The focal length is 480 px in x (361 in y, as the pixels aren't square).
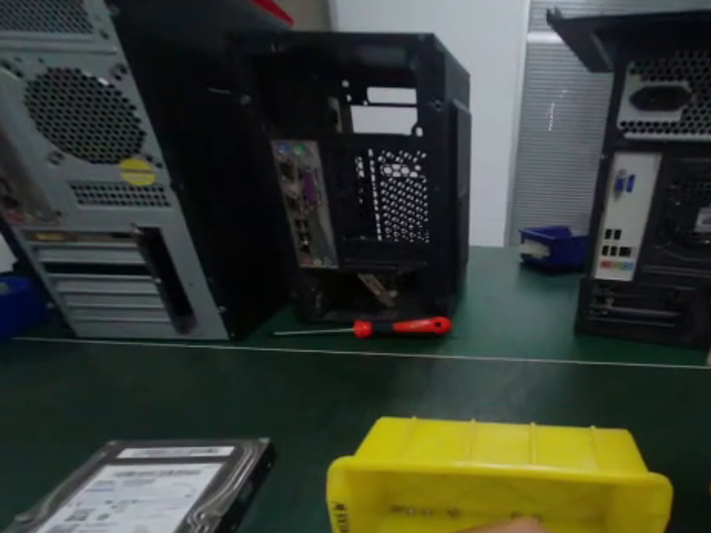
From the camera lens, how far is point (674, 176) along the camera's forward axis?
41.9 cm

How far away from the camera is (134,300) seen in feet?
1.90

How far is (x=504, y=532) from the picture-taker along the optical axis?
0.534 feet

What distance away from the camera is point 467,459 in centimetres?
18.7

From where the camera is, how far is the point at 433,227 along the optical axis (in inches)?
20.73

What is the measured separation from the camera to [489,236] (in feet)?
9.92

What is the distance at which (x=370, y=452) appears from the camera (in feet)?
0.66

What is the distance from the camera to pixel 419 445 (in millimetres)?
201
